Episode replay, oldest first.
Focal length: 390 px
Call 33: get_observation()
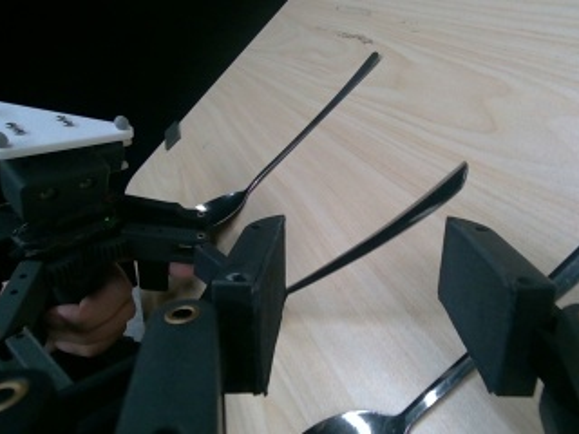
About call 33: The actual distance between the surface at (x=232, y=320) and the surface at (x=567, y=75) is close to 18.2 centimetres.
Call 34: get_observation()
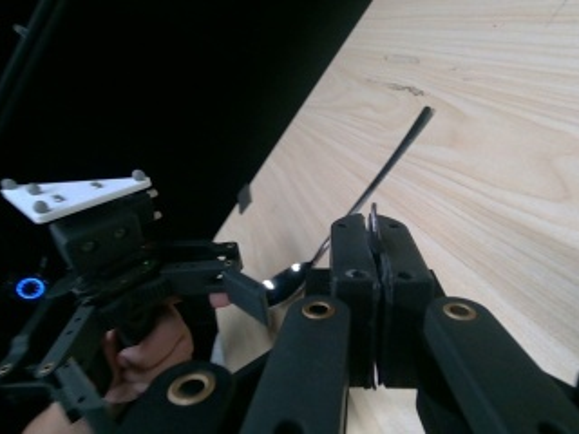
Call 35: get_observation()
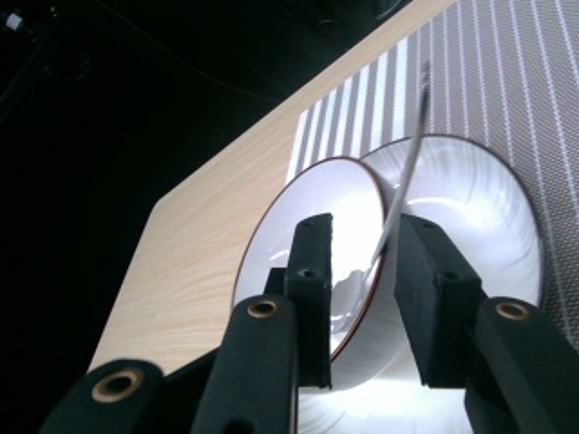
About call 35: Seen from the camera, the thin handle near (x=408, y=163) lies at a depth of 22.5 centimetres.
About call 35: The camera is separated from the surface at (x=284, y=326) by 6.5 centimetres.
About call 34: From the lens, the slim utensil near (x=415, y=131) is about 25.7 centimetres away.
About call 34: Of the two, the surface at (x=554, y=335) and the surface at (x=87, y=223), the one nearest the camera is the surface at (x=554, y=335).
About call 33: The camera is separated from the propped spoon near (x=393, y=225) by 18.8 centimetres.
